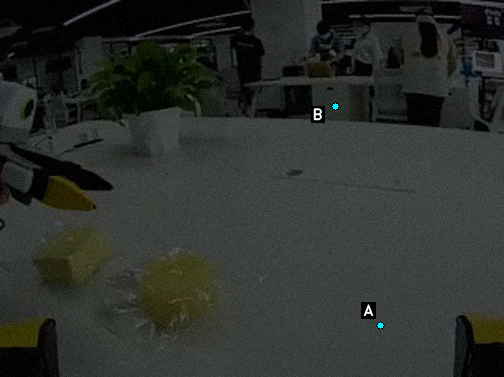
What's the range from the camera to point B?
324.4 cm.
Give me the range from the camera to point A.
27.6 cm.
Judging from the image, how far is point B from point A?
320.1 cm.
